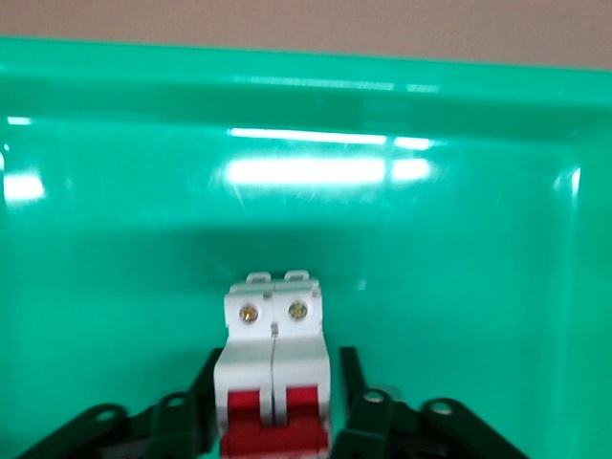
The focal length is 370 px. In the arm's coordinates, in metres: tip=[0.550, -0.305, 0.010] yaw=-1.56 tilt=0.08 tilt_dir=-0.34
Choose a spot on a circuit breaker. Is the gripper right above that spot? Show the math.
Circuit breaker: pixel (274, 369)
Where the gripper would land: (283, 365)
Offset right in the image ≈ -0.002 m
Offset up in the image ≈ 0.018 m
Image right, in the arm's axes = (cos(yaw), sin(yaw)) = (cos(-1.56), sin(-1.56)) = (0.011, -1.000)
Image up, in the arm's axes = (-sin(yaw), cos(yaw)) = (1.000, 0.011)
Move = offset right × image right + offset up × image up = -0.002 × (0.011, -1.000) + 0.018 × (1.000, 0.011) = (0.018, 0.002) m
Goal = tip + move = (0.550, -0.305) + (0.018, 0.002) = (0.568, -0.303) m
Distance to move = √(0.018² + 0.002²) = 0.018 m
Lined up (within 0.02 m)? 0.018 < 0.02, so yes
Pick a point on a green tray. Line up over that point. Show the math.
Green tray: pixel (306, 105)
Where the gripper would land: (283, 365)
Offset right in the image ≈ 0.011 m
Offset up in the image ≈ 0.114 m
Image right, in the arm's axes = (cos(yaw), sin(yaw)) = (cos(-1.56), sin(-1.56)) = (0.011, -1.000)
Image up, in the arm's axes = (-sin(yaw), cos(yaw)) = (1.000, 0.011)
Move = offset right × image right + offset up × image up = 0.011 × (0.011, -1.000) + 0.114 × (1.000, 0.011) = (0.114, -0.010) m
Goal = tip + move = (0.550, -0.305) + (0.114, -0.010) = (0.664, -0.315) m
Distance to move = √(0.114² + (-0.010)²) = 0.114 m
Lined up before the move (within 0.02 m)? 0.114 ≥ 0.02, so no
